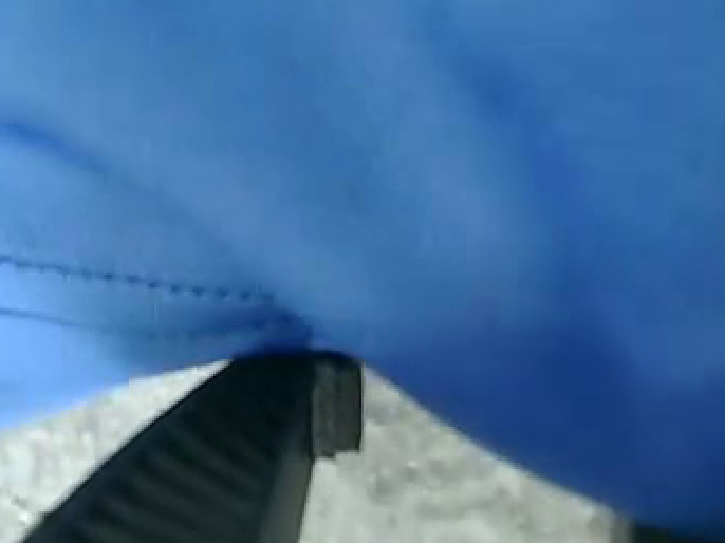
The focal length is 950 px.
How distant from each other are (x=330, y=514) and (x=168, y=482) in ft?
0.192

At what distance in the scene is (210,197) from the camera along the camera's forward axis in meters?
0.123

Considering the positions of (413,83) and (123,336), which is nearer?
(413,83)

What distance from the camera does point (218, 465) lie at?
0.105 m

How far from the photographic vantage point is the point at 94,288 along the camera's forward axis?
0.429 feet

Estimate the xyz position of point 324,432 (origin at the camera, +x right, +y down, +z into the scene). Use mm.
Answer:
(-5, 20, 122)

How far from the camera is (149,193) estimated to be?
0.410 feet

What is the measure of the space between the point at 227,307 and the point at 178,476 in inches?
1.26

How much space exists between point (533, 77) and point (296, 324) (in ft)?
0.148

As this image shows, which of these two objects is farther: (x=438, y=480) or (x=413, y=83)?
(x=438, y=480)

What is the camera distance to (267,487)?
0.103 m

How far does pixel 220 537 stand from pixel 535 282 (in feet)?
0.156

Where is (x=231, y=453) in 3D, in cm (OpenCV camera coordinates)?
(-1.4, 2.0, 10.7)

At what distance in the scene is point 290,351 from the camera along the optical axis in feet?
0.415

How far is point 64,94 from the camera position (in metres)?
0.120

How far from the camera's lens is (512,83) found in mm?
109
